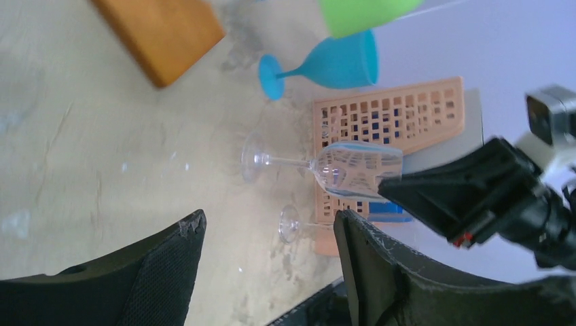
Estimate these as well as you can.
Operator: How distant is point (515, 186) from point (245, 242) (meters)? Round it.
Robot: Approximately 0.32 m
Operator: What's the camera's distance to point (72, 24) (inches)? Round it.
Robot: Approximately 9 in
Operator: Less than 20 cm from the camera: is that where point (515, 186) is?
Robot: No
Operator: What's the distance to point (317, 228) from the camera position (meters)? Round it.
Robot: Approximately 0.60 m
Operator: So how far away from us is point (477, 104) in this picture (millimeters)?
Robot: Approximately 524 mm
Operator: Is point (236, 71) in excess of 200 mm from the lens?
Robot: Yes
